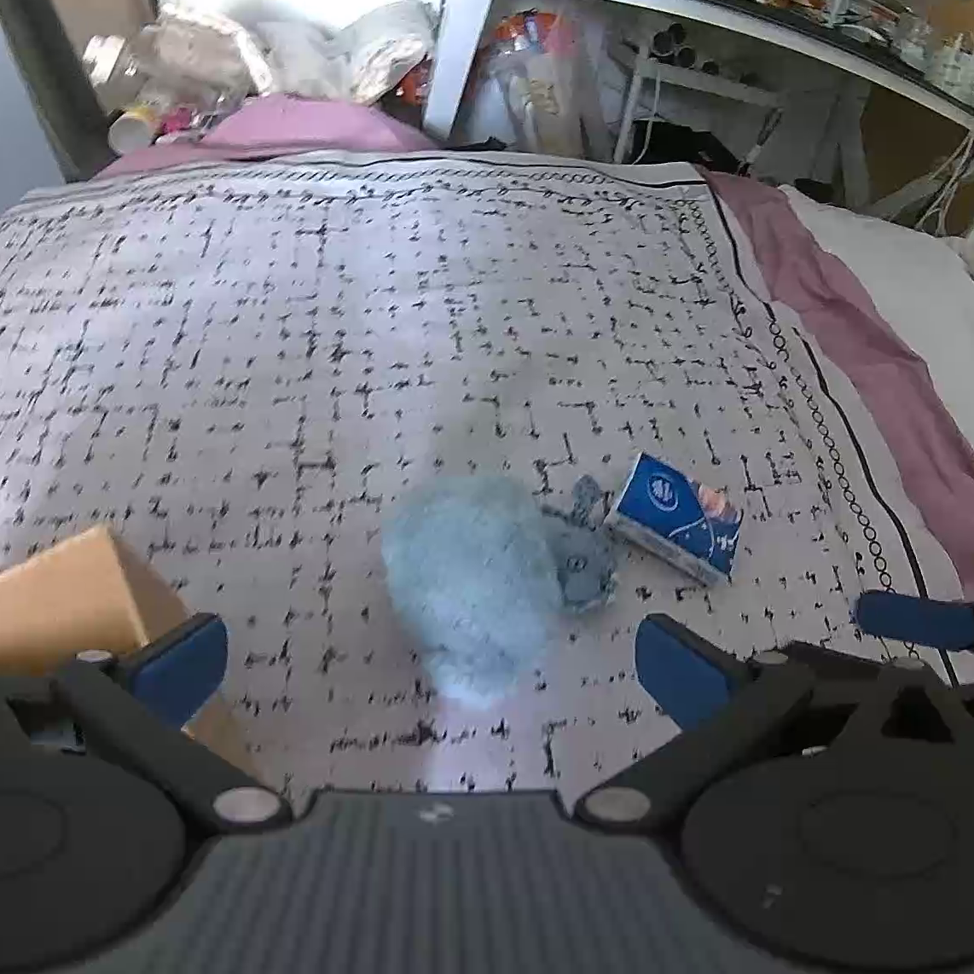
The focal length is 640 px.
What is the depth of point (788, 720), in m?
0.074
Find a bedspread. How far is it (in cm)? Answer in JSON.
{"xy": [219, 362], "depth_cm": 41.2}
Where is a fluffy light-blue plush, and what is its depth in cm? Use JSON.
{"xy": [471, 566], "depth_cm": 24.0}
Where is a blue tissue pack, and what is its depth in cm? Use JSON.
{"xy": [664, 512], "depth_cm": 31.7}
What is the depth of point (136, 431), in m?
0.371
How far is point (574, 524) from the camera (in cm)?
32.4
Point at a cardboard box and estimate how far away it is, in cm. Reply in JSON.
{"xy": [87, 593], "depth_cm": 23.5}
